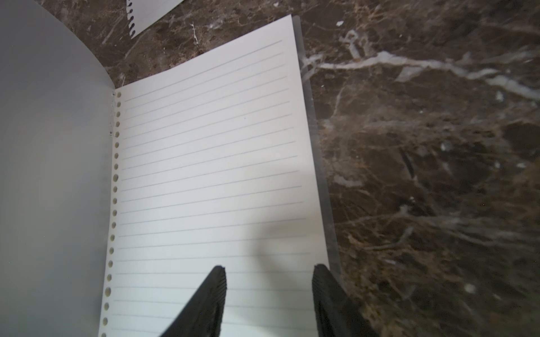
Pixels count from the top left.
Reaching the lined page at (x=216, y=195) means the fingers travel 0.038m left, 0.011m up and 0.048m forward.
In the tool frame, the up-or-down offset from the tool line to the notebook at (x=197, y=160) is 0.028m up.
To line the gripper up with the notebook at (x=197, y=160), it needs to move 0.055m left.
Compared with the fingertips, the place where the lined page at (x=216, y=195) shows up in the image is higher.
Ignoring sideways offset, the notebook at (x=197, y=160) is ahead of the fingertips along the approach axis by 0.068m.
